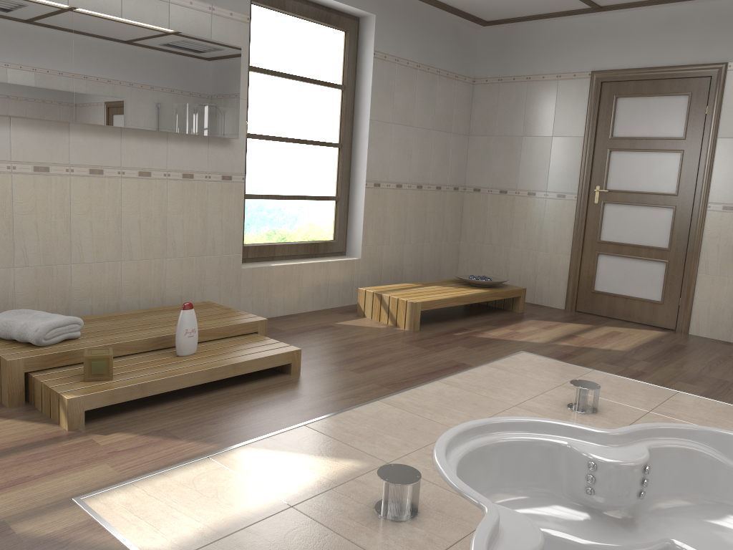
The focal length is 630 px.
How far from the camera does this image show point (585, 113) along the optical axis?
18.4ft

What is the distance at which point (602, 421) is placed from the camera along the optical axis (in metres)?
3.10

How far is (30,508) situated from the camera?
202 cm

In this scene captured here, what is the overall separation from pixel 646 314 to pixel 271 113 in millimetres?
3520

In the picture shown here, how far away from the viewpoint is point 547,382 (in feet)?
12.0

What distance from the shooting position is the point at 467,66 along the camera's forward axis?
623 centimetres

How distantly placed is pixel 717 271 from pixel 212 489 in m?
4.39

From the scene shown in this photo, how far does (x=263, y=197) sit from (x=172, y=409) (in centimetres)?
228

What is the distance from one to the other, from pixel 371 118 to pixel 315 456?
3.48m

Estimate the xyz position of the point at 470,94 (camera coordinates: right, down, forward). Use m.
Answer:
(1.04, -1.81, 6.34)

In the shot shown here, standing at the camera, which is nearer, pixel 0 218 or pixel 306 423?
pixel 306 423

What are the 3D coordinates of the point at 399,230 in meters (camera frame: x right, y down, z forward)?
(0.31, -0.41, 5.83)

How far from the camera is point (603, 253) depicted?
5.61m

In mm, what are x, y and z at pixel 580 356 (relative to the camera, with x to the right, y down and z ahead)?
(1440, 551, 4265)

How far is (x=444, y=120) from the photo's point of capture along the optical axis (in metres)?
6.08

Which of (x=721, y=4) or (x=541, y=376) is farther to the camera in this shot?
(x=721, y=4)

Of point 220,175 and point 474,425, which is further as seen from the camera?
point 220,175

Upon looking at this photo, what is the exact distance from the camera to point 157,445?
2527mm

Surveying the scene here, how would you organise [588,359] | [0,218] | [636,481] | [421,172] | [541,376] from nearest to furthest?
[636,481] → [0,218] → [541,376] → [588,359] → [421,172]

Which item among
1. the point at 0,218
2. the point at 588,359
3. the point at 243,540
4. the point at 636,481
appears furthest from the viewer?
the point at 588,359

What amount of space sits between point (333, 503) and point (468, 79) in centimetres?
505

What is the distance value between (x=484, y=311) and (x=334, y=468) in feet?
11.0

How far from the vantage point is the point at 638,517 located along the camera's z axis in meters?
2.93
